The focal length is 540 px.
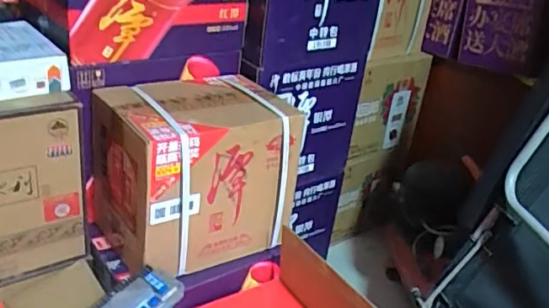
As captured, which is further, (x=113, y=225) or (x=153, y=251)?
(x=113, y=225)

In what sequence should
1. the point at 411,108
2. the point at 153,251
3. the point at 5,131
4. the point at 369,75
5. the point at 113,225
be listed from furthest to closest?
the point at 411,108
the point at 369,75
the point at 113,225
the point at 153,251
the point at 5,131

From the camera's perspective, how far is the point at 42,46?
0.863 m

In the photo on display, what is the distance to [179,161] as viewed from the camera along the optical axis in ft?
2.716

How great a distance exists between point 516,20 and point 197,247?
0.953 metres

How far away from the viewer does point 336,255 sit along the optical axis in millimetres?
1598

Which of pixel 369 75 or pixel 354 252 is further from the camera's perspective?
pixel 354 252

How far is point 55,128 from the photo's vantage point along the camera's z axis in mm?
832

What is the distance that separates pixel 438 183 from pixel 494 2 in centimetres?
47.4

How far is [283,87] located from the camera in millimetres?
1137

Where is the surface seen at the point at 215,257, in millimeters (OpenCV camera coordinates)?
(-108, 190, 992)

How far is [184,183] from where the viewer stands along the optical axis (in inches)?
33.83

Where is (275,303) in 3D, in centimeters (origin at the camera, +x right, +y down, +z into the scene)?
(0.2, 28.2, 101.3)

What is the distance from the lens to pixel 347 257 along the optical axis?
5.274 ft

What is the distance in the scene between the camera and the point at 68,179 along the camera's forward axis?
2.923 feet

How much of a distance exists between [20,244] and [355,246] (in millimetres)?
1009

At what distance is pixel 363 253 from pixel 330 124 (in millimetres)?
507

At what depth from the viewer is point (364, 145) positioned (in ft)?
4.928

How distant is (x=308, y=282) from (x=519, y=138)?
47.4cm

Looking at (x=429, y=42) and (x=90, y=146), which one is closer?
(x=90, y=146)

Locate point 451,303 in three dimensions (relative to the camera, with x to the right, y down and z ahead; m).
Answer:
(0.355, 0.299, 1.076)

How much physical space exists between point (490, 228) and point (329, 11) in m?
0.542

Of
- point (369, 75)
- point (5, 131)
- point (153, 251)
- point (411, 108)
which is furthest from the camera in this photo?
point (411, 108)
